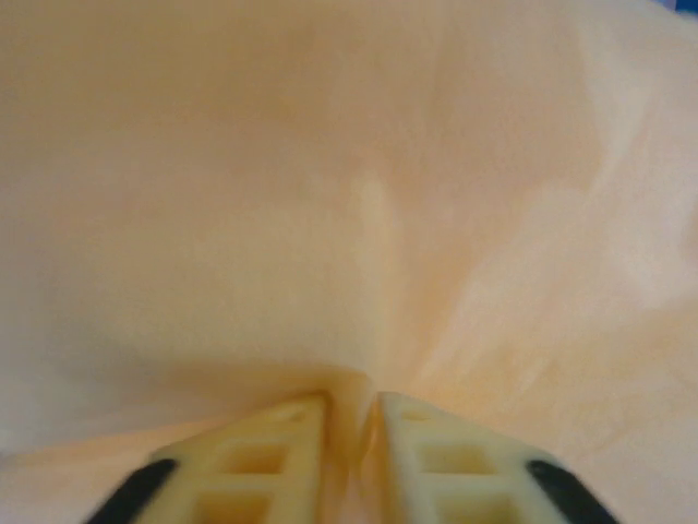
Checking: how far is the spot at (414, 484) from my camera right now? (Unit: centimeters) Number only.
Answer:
5.9
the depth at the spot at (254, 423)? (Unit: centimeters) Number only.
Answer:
7.7
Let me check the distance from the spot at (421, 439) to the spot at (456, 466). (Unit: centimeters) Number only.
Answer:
0.8
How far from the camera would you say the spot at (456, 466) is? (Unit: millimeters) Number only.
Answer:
72
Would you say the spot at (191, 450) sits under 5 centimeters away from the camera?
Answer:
Nope.
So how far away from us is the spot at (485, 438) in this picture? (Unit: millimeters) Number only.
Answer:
72
